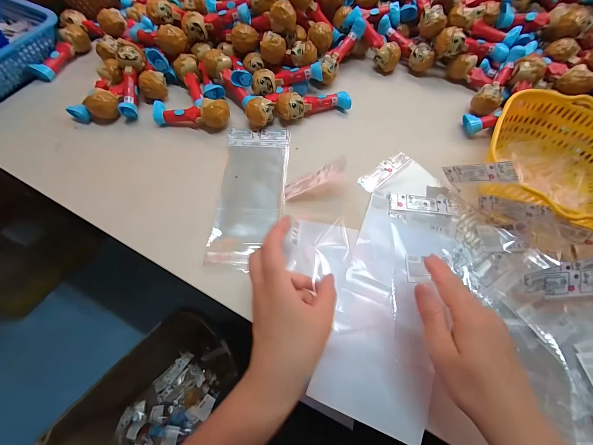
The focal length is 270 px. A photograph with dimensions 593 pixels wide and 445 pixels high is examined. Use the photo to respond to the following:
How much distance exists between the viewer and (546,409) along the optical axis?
28.9 centimetres

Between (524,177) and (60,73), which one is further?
(60,73)

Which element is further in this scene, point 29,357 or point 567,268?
point 29,357

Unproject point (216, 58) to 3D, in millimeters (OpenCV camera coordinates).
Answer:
(-137, -280, 459)

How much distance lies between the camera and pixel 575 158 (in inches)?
16.46

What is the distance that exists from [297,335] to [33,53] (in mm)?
695

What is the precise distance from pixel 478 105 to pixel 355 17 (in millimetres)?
269

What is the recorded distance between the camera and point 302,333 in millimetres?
235

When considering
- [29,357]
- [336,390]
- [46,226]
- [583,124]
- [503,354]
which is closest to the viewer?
[503,354]

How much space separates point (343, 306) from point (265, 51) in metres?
0.438

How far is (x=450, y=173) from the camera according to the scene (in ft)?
1.287

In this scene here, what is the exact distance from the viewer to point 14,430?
1.077 meters

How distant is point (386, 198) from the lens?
15.87 inches

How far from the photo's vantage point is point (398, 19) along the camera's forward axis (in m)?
0.516

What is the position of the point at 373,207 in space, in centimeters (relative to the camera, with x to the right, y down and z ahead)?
(11.4, -2.3, 39.7)

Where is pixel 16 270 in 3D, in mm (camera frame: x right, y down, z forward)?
(-930, 159, 893)

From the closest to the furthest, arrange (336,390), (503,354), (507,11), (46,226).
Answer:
(503,354), (336,390), (507,11), (46,226)

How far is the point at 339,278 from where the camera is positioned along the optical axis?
34.7 centimetres

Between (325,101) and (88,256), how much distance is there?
106.2cm

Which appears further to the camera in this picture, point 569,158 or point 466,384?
point 569,158

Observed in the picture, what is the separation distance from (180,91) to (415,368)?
0.575 m

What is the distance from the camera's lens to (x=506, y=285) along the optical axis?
1.125 ft

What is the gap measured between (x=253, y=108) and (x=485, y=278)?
41.0cm
